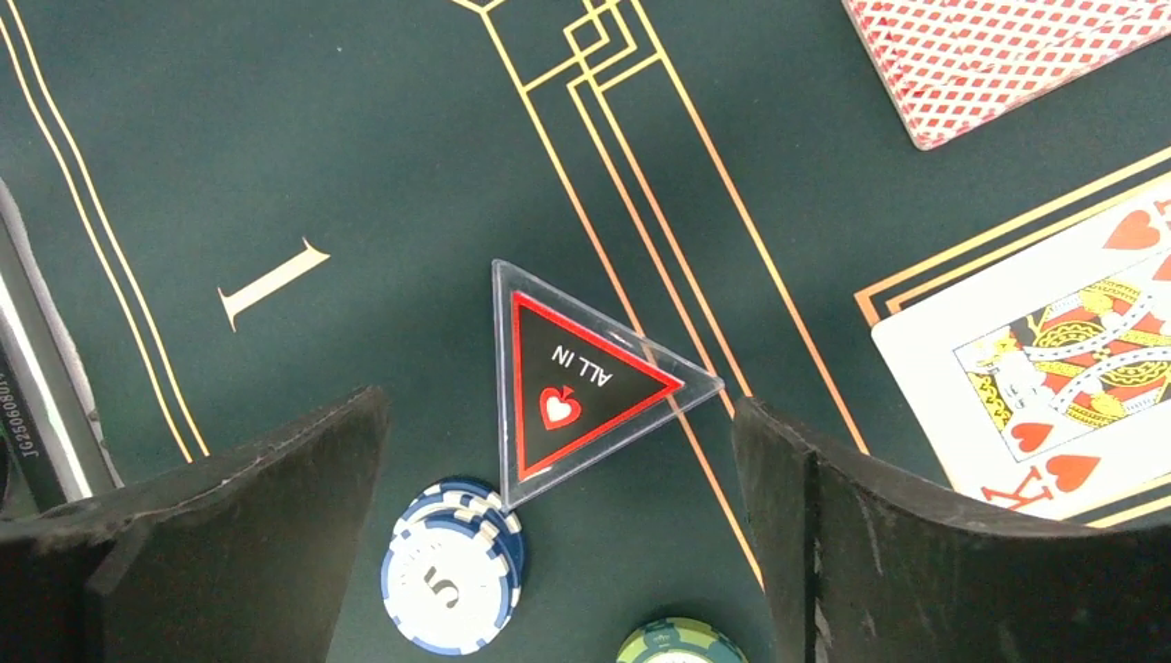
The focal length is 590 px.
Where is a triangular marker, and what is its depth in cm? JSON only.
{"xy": [595, 386], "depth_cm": 16.9}
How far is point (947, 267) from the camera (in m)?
0.151
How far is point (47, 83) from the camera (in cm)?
20.8
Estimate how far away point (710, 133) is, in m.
0.161
